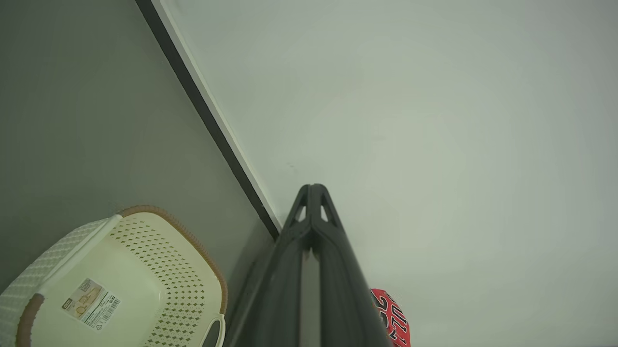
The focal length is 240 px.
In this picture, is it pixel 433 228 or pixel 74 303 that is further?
pixel 433 228

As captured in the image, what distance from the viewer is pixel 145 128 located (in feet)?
1.692

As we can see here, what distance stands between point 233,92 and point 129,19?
0.272 meters

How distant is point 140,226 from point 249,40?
448 mm

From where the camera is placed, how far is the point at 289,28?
503mm

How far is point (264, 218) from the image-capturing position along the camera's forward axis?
859 mm

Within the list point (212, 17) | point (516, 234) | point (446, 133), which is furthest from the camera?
point (516, 234)

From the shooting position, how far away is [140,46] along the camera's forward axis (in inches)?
20.55

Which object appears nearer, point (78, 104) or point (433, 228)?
point (78, 104)

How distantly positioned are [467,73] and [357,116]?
0.266 metres

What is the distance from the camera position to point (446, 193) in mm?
712

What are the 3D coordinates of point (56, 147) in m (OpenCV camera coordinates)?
(-0.414, -0.060, 0.356)

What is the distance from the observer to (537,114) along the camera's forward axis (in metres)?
0.551

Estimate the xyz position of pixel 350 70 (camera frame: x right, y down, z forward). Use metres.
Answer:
(0.095, -0.268, 0.542)

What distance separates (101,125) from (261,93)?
343 millimetres

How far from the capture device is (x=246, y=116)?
24.83 inches

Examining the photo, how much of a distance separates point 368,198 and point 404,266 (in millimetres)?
343

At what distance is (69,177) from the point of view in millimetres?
369

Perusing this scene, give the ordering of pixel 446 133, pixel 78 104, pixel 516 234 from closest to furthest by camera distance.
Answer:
pixel 78 104
pixel 446 133
pixel 516 234

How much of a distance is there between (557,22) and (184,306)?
0.976 meters

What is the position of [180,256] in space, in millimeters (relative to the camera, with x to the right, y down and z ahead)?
(-235, 131, 417)

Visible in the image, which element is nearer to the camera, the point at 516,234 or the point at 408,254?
the point at 516,234

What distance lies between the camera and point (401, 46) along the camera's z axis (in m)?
0.505
